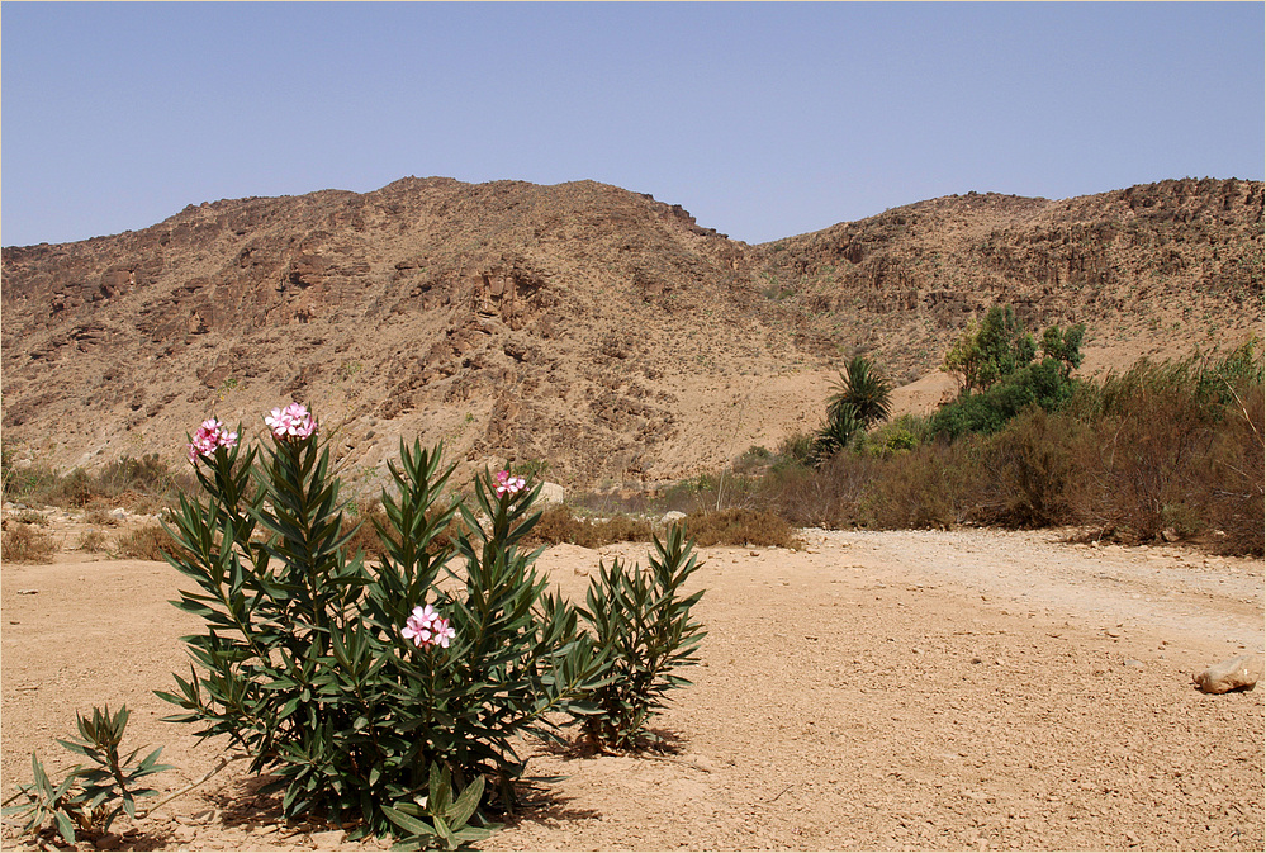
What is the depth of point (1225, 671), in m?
4.449
